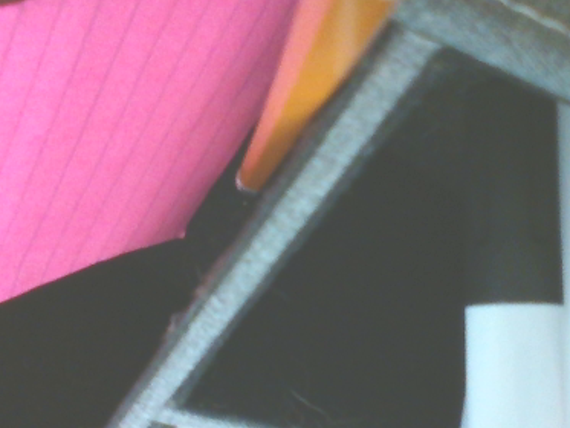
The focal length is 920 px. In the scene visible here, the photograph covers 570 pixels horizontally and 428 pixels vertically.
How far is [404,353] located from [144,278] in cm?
11.3

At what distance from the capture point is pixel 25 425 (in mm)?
233

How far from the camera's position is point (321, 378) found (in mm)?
170

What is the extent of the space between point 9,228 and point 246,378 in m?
0.066

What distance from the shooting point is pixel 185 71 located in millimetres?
193

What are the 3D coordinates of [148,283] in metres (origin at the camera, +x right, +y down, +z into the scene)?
(-0.040, 0.021, 0.275)

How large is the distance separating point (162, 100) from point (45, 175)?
29 millimetres

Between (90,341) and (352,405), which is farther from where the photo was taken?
(90,341)

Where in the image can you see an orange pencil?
[323,38]

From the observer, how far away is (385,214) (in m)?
0.207

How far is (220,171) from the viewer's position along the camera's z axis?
0.245 metres

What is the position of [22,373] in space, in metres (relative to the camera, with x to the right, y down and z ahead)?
(-0.068, 0.041, 0.241)

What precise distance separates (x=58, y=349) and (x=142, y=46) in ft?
0.347

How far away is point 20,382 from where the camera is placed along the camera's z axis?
0.785ft

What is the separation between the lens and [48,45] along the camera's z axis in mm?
158

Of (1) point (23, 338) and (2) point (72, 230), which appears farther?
(1) point (23, 338)

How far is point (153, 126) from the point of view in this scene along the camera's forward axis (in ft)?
0.664

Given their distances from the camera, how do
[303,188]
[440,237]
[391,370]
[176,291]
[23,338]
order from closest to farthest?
[303,188], [391,370], [440,237], [23,338], [176,291]
